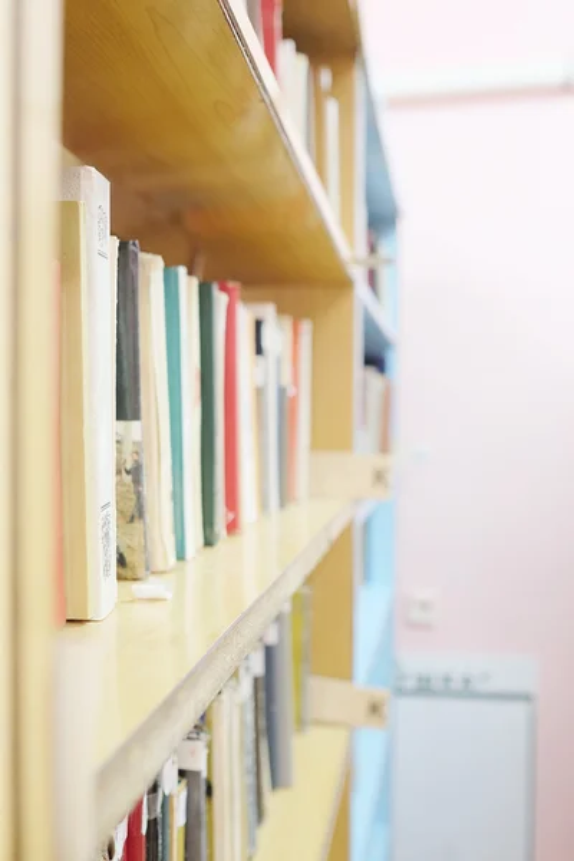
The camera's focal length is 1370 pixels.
The object referred to as the beige book located at (157, 412) is roughly 205 millimetres long.
The longest measurement of the teal book located at (178, 406) is around 196 millimetres.
Based on the photo, the length of the white book located at (101, 382) is estimated at 243 millimetres.
The vector from the teal book located at (178, 406) to the wooden bookend located at (350, 475) has a length of 499 millimetres.
In this image, the depth of the wooden bookend located at (350, 475) is roughly 1401 millimetres.
